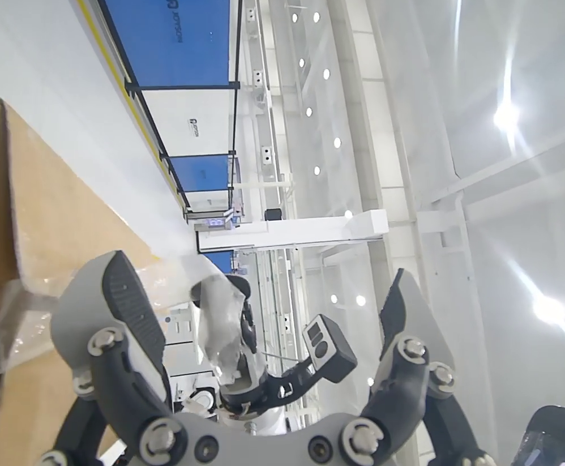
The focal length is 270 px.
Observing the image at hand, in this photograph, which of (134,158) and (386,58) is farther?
(386,58)

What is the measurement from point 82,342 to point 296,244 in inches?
313.72

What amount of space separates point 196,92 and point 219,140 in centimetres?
94.6

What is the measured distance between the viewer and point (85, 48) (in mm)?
1898

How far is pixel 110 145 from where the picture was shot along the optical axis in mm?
2274

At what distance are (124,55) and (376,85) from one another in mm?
7902

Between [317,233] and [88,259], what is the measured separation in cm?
801.5

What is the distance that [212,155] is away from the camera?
4.29 m

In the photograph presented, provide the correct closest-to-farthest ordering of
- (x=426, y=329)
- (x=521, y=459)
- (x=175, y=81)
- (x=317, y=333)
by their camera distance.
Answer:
1. (x=426, y=329)
2. (x=317, y=333)
3. (x=521, y=459)
4. (x=175, y=81)

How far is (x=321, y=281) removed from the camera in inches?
385.66

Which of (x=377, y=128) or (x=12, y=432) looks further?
(x=377, y=128)

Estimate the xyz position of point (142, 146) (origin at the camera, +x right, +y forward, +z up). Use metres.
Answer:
(-1.673, 3.208, 1.039)

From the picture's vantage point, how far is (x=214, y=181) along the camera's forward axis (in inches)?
206.07

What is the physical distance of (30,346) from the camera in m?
0.14

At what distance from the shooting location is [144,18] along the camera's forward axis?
2139mm

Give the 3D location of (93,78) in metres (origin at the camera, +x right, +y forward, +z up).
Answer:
(-1.452, 2.019, 1.188)

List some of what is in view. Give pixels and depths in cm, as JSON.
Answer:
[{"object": "lifted tape", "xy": [219, 317], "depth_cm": 24.9}]

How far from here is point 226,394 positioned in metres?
0.27
